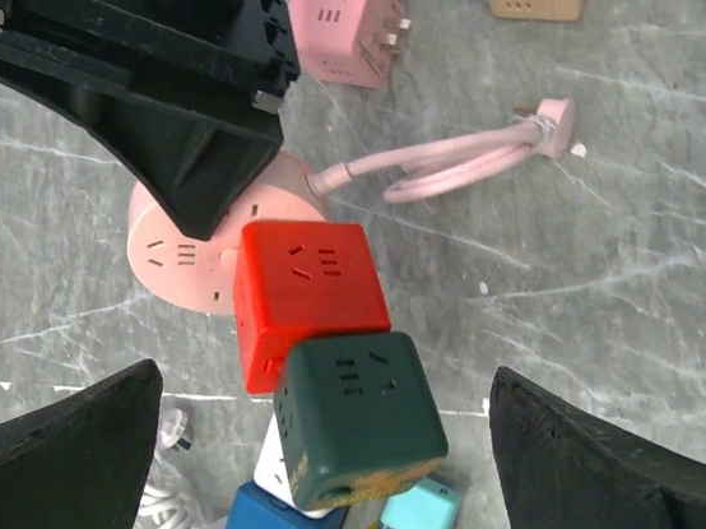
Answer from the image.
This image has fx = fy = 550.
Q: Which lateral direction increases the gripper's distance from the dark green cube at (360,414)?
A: Left.
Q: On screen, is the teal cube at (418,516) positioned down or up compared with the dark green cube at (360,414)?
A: Down.
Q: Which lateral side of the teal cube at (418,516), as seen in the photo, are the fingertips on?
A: Left.
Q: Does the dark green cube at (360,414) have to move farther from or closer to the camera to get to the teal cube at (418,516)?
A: Farther.
